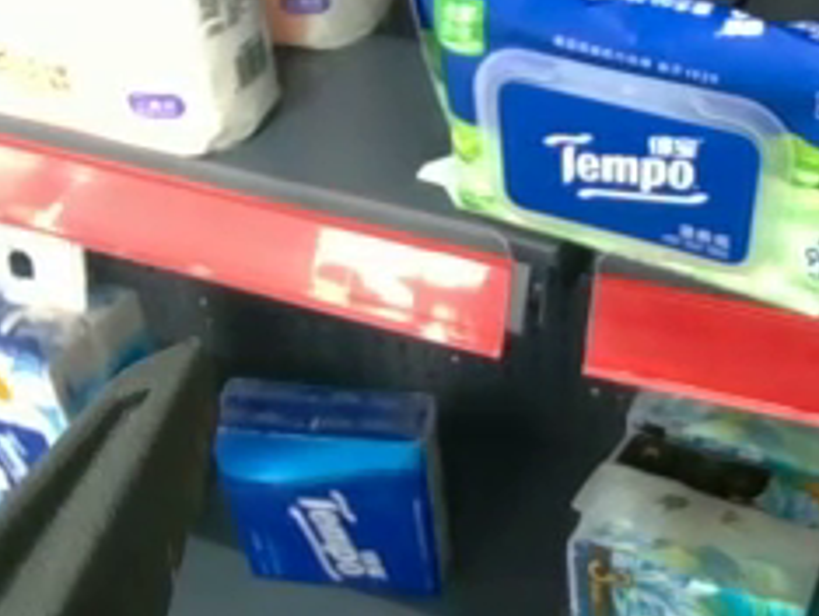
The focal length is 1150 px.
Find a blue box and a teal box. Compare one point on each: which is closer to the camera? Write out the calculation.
Blue box: pixel (327, 460), depth ~ 66.6 cm
Teal box: pixel (694, 572), depth ~ 55.2 cm
Compare the depths: 55.2 < 66.6
Closer to the camera: teal box
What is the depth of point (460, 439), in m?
0.837
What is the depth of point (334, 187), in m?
0.431
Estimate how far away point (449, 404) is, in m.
0.853
